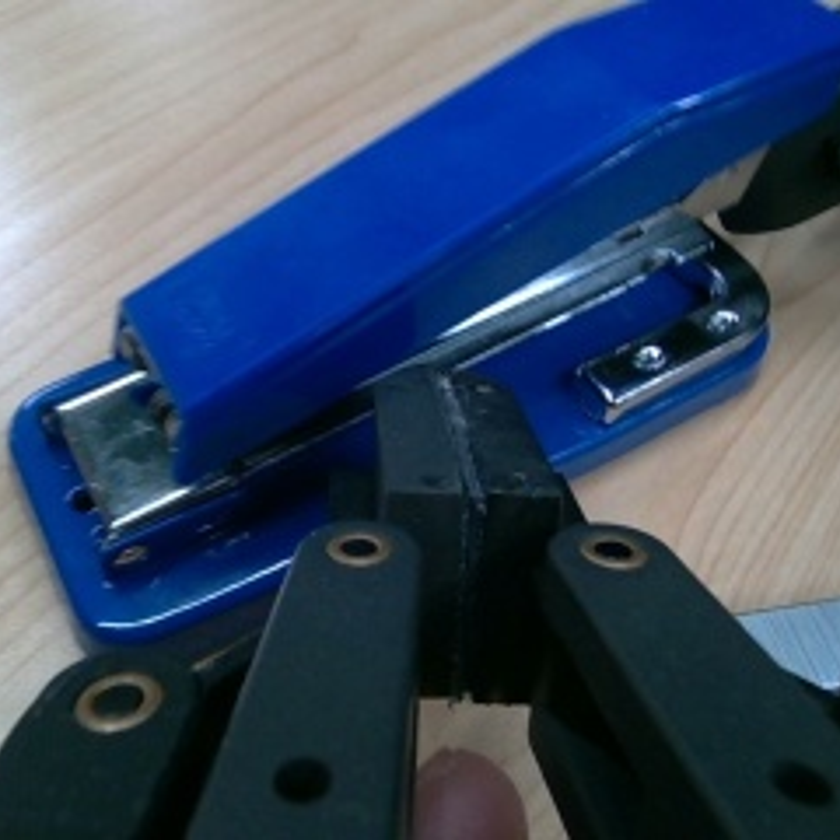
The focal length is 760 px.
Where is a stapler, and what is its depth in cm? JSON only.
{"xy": [498, 250], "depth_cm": 9.8}
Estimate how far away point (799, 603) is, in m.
0.11
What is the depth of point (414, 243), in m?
0.10
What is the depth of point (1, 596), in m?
0.11
